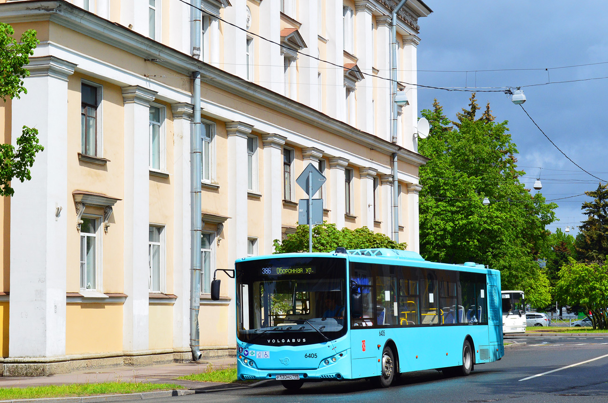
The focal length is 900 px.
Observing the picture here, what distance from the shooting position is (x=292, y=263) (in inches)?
672

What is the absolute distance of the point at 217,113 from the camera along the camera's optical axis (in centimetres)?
2869

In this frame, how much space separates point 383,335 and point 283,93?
17.4 metres

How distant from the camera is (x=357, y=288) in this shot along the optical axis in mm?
17011

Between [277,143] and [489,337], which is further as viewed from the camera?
[277,143]

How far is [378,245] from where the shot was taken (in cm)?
2946

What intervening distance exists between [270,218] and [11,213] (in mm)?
12348

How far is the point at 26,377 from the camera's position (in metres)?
20.2

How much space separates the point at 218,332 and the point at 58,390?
1284cm

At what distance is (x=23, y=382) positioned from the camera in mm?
18553

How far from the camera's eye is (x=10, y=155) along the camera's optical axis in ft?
53.8

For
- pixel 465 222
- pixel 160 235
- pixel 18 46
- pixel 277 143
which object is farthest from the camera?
pixel 465 222

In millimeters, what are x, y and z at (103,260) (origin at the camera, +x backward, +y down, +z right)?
(-23396, 1528, -5161)

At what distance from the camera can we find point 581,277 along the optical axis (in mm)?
54989

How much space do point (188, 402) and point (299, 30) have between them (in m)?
22.7

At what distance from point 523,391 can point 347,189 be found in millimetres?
23983

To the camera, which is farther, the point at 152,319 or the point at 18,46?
the point at 152,319

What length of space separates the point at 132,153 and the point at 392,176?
20650 millimetres

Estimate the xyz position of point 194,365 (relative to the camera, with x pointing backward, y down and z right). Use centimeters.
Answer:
(-2400, 436, -290)

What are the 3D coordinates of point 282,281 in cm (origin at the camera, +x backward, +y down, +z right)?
(-1705, 151, -41)

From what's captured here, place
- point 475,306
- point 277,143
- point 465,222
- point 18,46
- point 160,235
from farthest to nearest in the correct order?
point 465,222 → point 277,143 → point 160,235 → point 475,306 → point 18,46

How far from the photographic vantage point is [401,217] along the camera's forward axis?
45609mm

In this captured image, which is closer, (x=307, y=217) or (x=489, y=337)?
(x=307, y=217)
